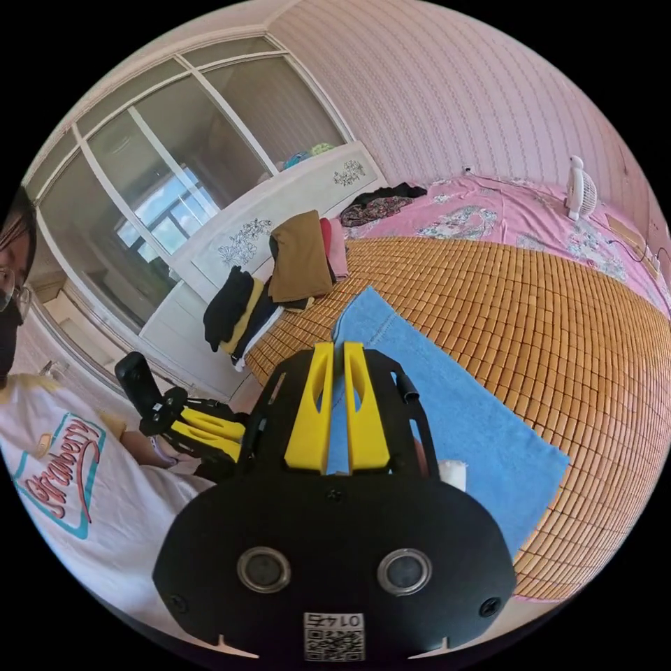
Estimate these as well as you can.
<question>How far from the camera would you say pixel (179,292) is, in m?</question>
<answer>0.921 m</answer>
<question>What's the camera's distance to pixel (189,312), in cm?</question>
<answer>100.8 cm</answer>
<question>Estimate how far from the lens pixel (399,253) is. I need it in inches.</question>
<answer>25.4 in</answer>
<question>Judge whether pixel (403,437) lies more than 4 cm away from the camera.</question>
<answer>yep</answer>
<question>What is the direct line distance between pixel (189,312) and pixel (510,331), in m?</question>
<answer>1.452 m</answer>
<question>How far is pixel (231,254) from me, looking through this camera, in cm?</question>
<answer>96.2 cm</answer>
